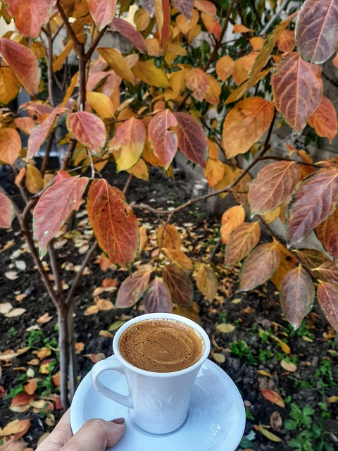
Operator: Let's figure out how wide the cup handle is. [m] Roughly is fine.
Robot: About 0.02 m
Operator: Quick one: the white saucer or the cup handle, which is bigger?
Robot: The white saucer
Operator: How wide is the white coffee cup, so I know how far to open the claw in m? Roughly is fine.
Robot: About 0.07 m
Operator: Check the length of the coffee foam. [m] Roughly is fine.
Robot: About 0.06 m
